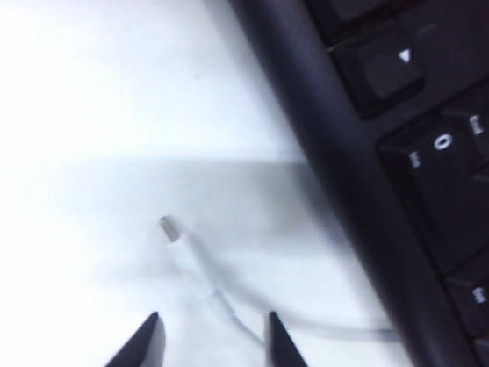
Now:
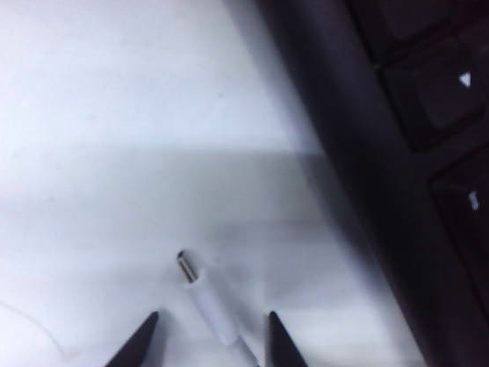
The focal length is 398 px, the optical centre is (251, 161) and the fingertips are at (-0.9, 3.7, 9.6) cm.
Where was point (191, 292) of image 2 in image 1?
[172, 250]
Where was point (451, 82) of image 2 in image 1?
[392, 59]
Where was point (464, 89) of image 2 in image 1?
[404, 64]
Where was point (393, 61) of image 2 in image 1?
[341, 40]
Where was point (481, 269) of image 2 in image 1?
[425, 220]
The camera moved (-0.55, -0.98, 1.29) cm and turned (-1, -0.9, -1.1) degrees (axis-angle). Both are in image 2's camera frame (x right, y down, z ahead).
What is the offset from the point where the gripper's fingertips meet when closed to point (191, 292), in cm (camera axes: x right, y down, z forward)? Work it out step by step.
Match in image 1: (172, 250)
Lens distortion: small
Corrected for the turn = (172, 250) rotated by (1, 0.9, 1.1) degrees = (177, 241)
Shift in y = 241 - 292 = -51 px
Pixels from centre = 241 - 161 = 80 px
Depth = (focal length × move down - pixels from centre × move ahead) / shift = (398 × (-0.98) - 80 × 1.29) / (-51) = (-390.04 - 103.2) / (-51) = -493.24 / (-51) = 9.7 cm
Right of the camera = (x - centre x) × depth / focal length = (191 - 251) × 9.7 / 398 = -1.5 cm
Down from the camera = (y - centre y) × depth / focal length = (292 - 161) × 9.7 / 398 = 3.2 cm
Offset = (right, down, depth) - fingertips = (-1.5, 3.2, 9.7) - (-0.9, 3.7, 9.6) = (-0.6, -0.5, 0.1) cm
Would the fingertips close on that exact spot? yes
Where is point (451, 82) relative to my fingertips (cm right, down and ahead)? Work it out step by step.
Match in image 1: (392, 59)
Lens distortion: small
Corrected for the turn = (392, 59) rotated by (1, 0.9, 1.1) degrees = (402, 54)
Shift in x = 402 - 451 = -49 px
Pixels from centre = 402 - 251 = 151 px
Depth = (focal length × move right - pixels from centre × move ahead) / shift = (398 × (-0.55) - 151 × 1.29) / (-49) = (-218.9 - 194.79) / (-49) = -413.69 / (-49) = 8.4 cm
Right of the camera = (x - centre x) × depth / focal length = (451 - 251) × 8.4 / 398 = 4.2 cm
Down from the camera = (y - centre y) × depth / focal length = (82 - 161) × 8.4 / 398 = -1.7 cm
Offset = (right, down, depth) - fingertips = (4.2, -1.7, 8.4) - (-0.9, 3.7, 9.6) = (5.1, -5.4, -1.2) cm
Would the fingertips close on that exact spot? no
